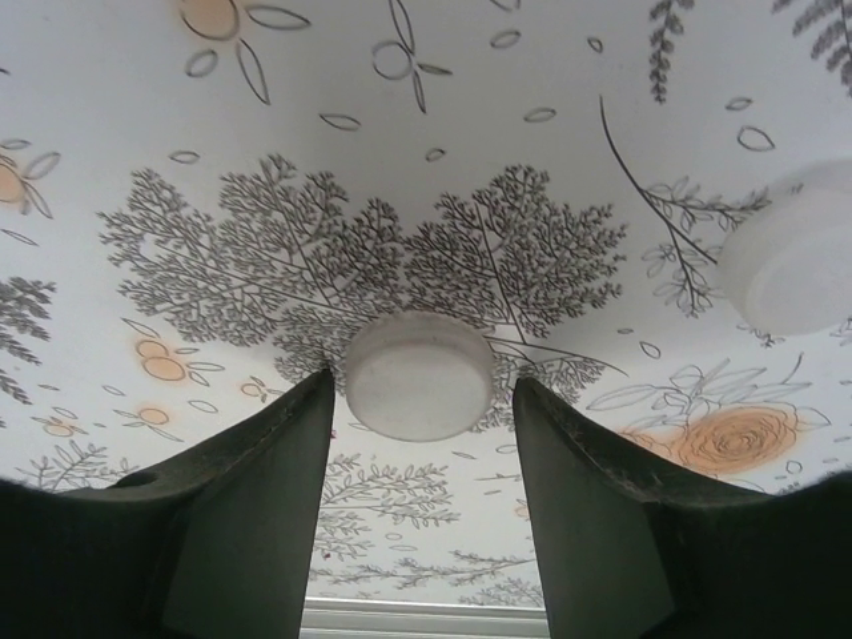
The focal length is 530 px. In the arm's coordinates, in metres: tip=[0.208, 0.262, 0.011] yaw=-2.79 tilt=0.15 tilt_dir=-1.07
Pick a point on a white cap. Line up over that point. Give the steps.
White cap: pixel (418, 366)
Going straight down, the gripper lands at: (422, 384)
Error right in the image: about 0.000 m
Error up in the image: about 0.016 m
Image right, in the arm's axes = (cos(yaw), sin(yaw)) = (cos(-2.79), sin(-2.79)) = (-0.939, -0.344)
Image up, in the arm's axes = (-sin(yaw), cos(yaw)) = (0.344, -0.939)
Move = error right * image right + error up * image up = 0.000 * (-0.939, -0.344) + 0.016 * (0.344, -0.939) = (0.006, -0.015) m
Target = tip + move = (0.208, 0.262) + (0.006, -0.015) = (0.214, 0.247) m
Distance to move = sqrt(0.006^2 + (-0.015)^2) = 0.016 m
Lined up to begin with (within 0.02 m)? 0.016 < 0.02, so yes
